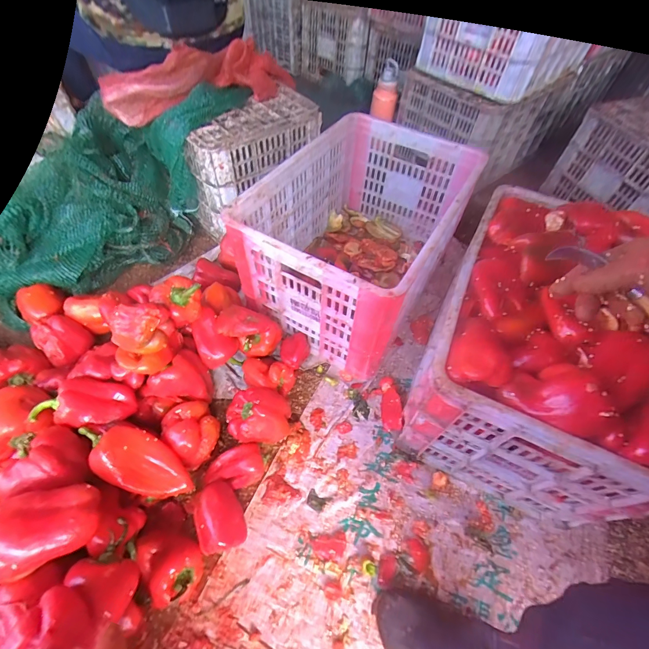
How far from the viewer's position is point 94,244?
2.609 feet

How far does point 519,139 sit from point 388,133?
2.174 ft

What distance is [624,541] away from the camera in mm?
600

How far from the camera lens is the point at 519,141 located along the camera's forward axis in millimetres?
1206

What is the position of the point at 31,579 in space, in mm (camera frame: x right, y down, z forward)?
(-362, 315, 424)

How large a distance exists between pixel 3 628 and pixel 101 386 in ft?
0.99

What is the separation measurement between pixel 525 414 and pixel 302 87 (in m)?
1.64

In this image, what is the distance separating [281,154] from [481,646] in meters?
0.94

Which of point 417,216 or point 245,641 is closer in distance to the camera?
point 245,641

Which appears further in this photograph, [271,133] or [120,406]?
[271,133]

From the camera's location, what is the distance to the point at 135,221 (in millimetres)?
855

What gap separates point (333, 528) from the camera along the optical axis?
1.936ft

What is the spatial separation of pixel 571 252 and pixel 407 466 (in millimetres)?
450

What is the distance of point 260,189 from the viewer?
0.66m

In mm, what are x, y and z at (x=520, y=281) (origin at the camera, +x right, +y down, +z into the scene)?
(307, -68, 537)

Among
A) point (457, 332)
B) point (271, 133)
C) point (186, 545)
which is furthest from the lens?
point (271, 133)

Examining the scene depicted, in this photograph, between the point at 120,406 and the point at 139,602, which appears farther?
the point at 120,406

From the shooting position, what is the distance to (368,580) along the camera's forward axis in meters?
0.55

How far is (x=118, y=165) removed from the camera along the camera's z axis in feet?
2.94

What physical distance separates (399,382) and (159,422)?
0.48 meters

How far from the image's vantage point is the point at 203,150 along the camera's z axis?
0.74 meters

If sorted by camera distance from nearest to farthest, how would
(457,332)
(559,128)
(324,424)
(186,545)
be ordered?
(457,332), (186,545), (324,424), (559,128)

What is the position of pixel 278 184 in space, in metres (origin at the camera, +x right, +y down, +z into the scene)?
(-0.092, -0.283, 0.693)
